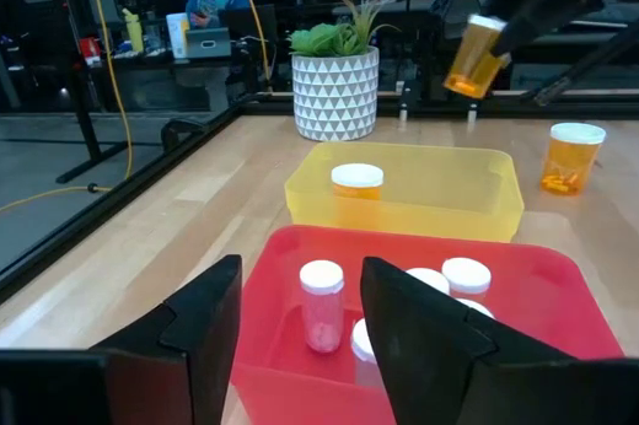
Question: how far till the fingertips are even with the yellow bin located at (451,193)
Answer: 286 mm

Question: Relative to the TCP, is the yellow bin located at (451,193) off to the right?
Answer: yes

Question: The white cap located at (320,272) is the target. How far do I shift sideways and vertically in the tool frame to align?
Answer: 22 mm right, 66 mm down

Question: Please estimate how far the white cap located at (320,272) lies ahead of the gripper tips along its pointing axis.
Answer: 122 mm

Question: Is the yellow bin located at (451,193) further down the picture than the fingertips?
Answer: no

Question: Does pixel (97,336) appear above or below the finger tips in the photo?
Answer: below

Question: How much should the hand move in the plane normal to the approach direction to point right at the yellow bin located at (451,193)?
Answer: 175 mm right, 68 mm down

